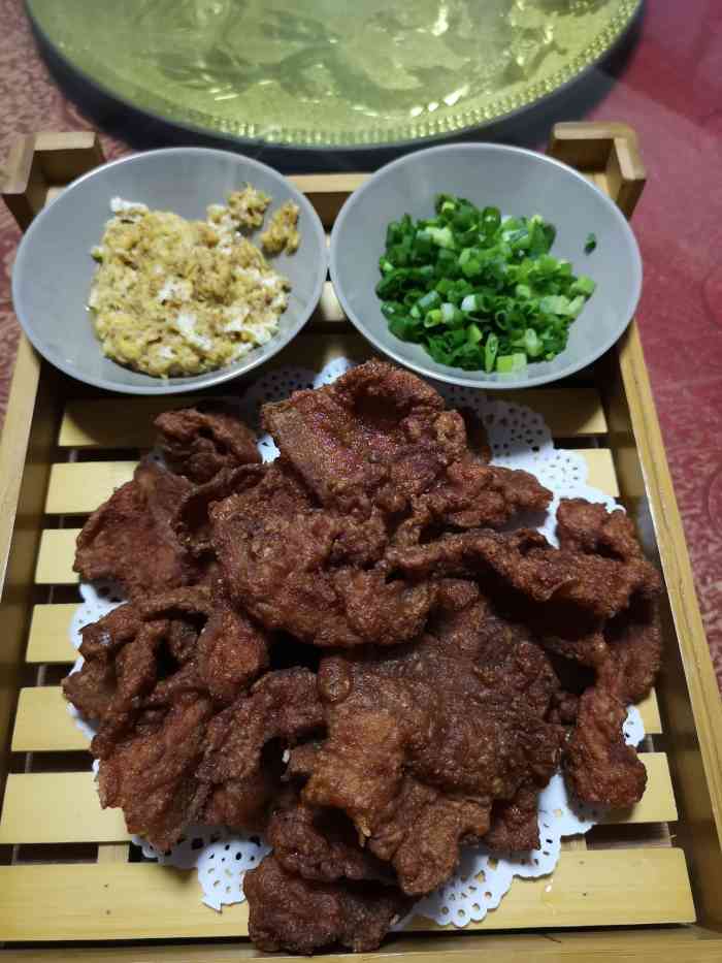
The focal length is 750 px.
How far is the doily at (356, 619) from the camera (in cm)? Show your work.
Edge pixels: (64, 684), (645, 684)
Actual size ≈ 23.1 cm
Size in the image = 645 − 64 = 581 px
Distance from the camera = focal length × actual size / size in the image = 750 × 23.1 / 581 = 29.8 cm
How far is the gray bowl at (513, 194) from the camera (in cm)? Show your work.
Edge pixels: (328, 266), (642, 266)
Actual size ≈ 13.8 cm
Size in the image = 642 − 328 = 314 px
Distance from the camera = focal length × actual size / size in the image = 750 × 13.8 / 314 = 33.0 cm
